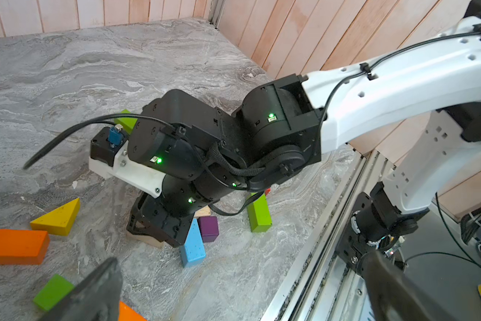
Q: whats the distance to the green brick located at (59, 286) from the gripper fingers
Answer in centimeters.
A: 30.3
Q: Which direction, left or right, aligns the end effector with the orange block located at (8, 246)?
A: left
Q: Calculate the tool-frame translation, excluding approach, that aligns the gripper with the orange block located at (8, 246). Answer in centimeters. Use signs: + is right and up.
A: [-27.1, -15.8]
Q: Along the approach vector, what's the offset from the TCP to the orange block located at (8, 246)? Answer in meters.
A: 0.132
